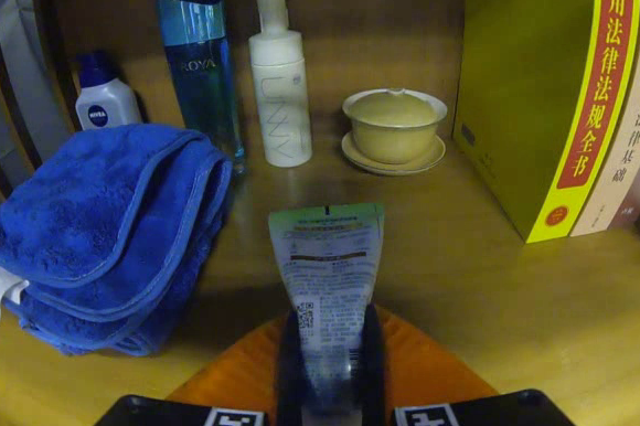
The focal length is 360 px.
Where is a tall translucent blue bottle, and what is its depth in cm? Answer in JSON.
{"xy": [200, 73], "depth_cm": 26.0}
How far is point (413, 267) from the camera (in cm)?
22.2
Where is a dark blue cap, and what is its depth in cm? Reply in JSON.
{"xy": [94, 70], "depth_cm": 27.5}
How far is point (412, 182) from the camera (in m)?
0.297
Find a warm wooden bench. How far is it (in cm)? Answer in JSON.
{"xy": [556, 301], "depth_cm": 18.2}
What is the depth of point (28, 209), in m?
0.165
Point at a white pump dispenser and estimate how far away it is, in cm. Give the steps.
Location: (279, 83)
Endpoints: (251, 76), (304, 66)
Apparent span = sqrt((304 - 251)^2 + (76 - 66)^2) = 54 px
Actual span ≈ 4.5 cm
Depth = focal length * actual span / apparent span = 360 * 4.5 / 54 = 30.0 cm
